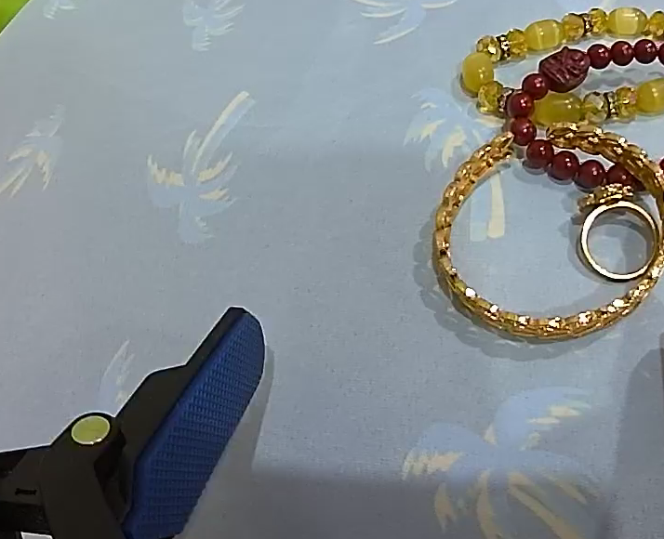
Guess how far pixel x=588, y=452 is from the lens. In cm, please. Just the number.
10.9

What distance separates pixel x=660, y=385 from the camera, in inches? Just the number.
4.3

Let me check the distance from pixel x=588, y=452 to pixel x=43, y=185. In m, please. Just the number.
0.194

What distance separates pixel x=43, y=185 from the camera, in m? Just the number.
0.195

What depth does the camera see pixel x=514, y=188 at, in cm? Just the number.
14.7

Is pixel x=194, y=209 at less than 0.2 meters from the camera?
yes

